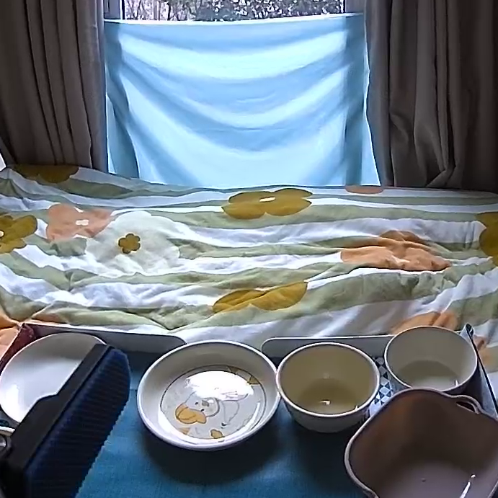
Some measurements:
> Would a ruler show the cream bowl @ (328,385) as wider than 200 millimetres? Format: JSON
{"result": false}
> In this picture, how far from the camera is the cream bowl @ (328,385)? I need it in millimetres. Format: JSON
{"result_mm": 513}
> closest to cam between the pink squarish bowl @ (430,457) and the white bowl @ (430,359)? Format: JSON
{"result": "pink squarish bowl"}
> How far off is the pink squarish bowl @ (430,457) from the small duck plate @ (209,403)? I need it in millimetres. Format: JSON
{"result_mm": 258}
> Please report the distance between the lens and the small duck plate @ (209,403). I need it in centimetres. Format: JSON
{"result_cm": 47.9}
